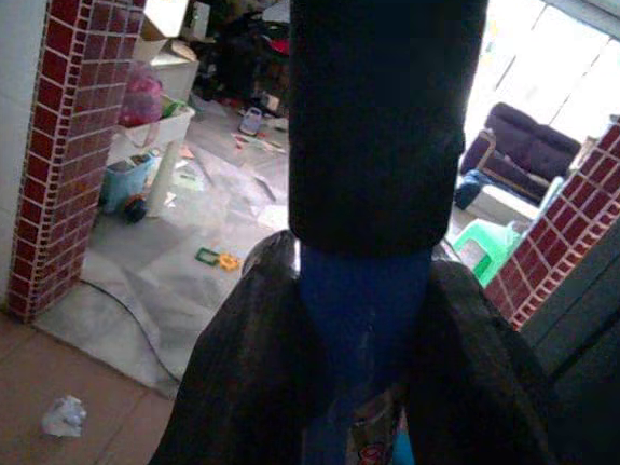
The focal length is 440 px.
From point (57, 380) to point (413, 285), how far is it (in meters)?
1.035

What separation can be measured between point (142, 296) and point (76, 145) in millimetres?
491

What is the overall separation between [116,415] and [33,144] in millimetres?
557

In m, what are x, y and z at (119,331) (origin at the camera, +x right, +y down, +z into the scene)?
(-0.458, 0.239, 1.053)

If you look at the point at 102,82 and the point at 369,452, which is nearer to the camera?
the point at 369,452

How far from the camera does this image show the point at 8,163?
2.726 ft

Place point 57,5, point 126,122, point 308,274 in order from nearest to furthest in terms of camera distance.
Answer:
point 308,274
point 57,5
point 126,122

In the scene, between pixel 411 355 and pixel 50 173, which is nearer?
pixel 411 355

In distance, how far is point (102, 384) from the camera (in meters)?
0.935

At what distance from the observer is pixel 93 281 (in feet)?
3.752

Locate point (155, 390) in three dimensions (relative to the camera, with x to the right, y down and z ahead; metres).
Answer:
(-0.341, 0.349, 0.974)

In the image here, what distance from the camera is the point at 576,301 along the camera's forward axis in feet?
2.463

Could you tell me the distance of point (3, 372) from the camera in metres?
0.873

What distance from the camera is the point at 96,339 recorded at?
1.012 meters

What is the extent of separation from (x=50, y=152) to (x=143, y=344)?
49.9cm

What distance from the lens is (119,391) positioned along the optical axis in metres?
0.937

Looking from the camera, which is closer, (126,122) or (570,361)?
(570,361)

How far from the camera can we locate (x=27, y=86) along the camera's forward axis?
75.8 centimetres

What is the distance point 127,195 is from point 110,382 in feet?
2.151

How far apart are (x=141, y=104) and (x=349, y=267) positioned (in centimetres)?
114.8

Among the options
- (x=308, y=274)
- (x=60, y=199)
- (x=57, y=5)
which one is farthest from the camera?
(x=60, y=199)

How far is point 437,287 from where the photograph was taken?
6.8 cm

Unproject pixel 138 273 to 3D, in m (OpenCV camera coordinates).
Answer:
(-0.485, 0.116, 1.238)
